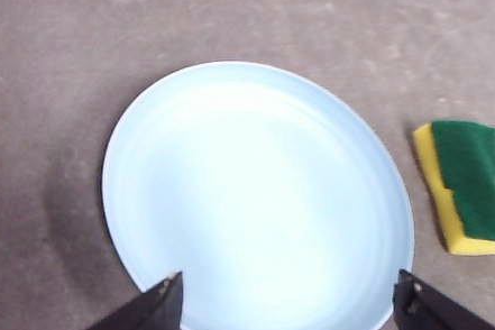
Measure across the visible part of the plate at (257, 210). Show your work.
Real span ≈ 21.0 cm
Opposite edges: (137, 96), (381, 327)
Span in pixels = √((381 − 137)² + (327 − 96)²) = 336 px
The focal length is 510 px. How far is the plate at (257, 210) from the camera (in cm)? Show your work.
Depth = focal length × real span / span in pixels = 510 × 21.0 / 336 = 31.9 cm
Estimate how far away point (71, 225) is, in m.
0.29
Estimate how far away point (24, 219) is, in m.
0.28
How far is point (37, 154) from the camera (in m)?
0.30
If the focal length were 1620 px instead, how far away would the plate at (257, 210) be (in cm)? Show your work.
Depth = focal length × real span / span in pixels = 1620 × 21.0 / 336 = 101.2 cm
